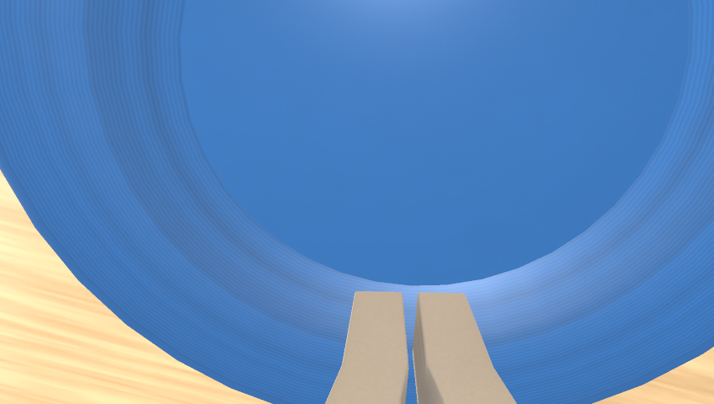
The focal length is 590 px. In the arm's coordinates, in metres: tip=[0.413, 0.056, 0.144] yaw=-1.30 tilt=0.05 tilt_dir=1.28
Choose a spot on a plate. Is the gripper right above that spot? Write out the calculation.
Plate: pixel (375, 177)
Spot straight below the gripper: (401, 168)
Error right in the picture ≈ -0.008 m
Error up in the picture ≈ -0.003 m
Picture right, in the arm's axes = (cos(yaw), sin(yaw)) = (cos(-1.30), sin(-1.30)) = (0.267, -0.964)
Picture up, in the arm's axes = (-sin(yaw), cos(yaw)) = (0.964, 0.267)
Move = error right × picture right + error up × picture up = -0.008 × (0.267, -0.964) + (-0.003) × (0.964, 0.267) = (-0.005, 0.007) m
Target = tip + move = (0.413, 0.056) + (-0.005, 0.007) = (0.408, 0.063) m
Length of the move = √((-0.005)² + 0.007²) = 0.009 m
Lined up (within 0.02 m)? 0.009 < 0.02, so yes
